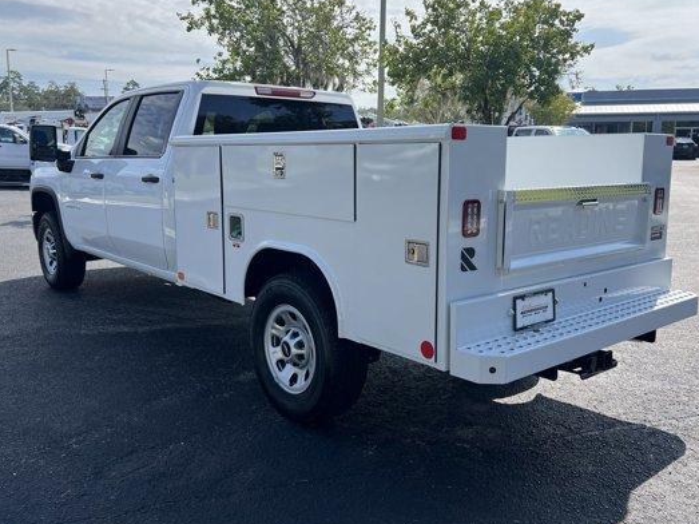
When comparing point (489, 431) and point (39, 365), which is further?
point (39, 365)

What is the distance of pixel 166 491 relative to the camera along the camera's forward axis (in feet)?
11.9

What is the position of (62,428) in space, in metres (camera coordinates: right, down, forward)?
(-1.77, 1.02, 4.39)

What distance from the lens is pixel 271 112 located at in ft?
20.3

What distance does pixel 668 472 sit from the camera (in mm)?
3811

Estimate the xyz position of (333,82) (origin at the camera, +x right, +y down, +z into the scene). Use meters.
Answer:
(-0.48, -5.36, 20.78)

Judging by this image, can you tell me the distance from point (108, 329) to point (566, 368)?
4287mm

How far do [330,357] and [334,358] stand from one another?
0.03 m

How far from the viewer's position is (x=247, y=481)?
12.2ft

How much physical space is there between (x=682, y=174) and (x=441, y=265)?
31.7 metres

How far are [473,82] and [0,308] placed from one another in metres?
14.9

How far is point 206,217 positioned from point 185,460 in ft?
5.75

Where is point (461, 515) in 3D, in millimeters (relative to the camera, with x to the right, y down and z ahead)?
(542, 1220, 3408)

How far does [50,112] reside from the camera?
42.3 m

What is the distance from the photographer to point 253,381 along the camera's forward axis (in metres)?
5.19

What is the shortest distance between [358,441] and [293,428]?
436mm

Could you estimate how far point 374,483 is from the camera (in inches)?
146

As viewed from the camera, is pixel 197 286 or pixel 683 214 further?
pixel 683 214

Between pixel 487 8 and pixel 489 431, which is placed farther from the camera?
pixel 487 8

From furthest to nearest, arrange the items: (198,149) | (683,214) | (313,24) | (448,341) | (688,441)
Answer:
(313,24) > (683,214) > (198,149) > (688,441) > (448,341)

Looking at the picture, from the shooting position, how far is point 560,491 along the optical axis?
3623 mm

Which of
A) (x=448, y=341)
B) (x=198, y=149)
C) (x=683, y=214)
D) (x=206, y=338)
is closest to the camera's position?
(x=448, y=341)

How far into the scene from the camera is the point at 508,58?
1884 cm
